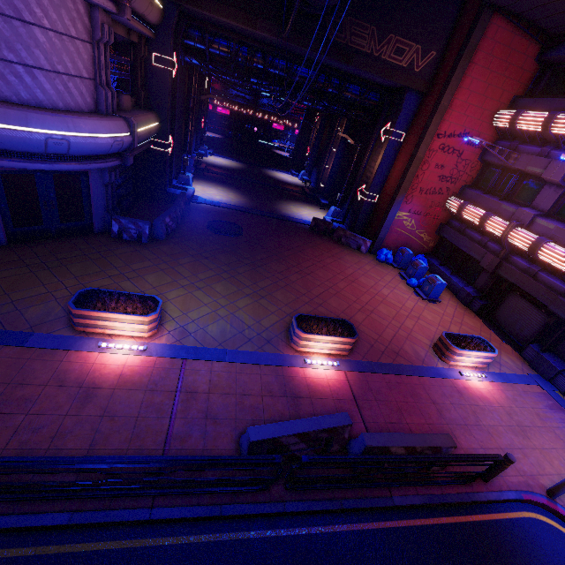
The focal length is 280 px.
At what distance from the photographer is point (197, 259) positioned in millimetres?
12594

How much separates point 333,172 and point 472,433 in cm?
2332

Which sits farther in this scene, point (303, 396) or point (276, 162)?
point (276, 162)

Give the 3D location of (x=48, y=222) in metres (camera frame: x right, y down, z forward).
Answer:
(-8.98, -2.28, 10.83)

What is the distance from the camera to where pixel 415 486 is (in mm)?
6629

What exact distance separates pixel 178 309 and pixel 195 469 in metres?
5.58

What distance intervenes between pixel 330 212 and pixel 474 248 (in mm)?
10455

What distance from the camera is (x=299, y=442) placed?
6270 mm

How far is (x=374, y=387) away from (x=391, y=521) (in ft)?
11.2

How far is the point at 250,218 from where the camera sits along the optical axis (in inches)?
734

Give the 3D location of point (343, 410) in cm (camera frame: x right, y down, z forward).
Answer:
(171, 359, 789)

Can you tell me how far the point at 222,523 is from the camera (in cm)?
531

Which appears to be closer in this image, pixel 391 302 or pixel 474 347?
pixel 474 347

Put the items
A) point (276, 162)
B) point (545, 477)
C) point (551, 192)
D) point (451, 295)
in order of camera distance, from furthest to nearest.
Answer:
point (276, 162) > point (451, 295) > point (551, 192) > point (545, 477)

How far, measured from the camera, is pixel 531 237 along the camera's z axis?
12.6 metres

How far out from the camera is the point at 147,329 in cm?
809

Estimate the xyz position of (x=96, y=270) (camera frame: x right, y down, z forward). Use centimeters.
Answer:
(-672, -43, 1021)

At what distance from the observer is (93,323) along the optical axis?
7.68 m

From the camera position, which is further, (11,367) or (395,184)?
(395,184)

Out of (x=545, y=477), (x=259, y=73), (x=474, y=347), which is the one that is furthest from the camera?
(x=259, y=73)

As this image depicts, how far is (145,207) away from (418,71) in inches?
655

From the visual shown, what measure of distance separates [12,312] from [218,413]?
21.1 ft

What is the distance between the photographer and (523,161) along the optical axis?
13914 mm
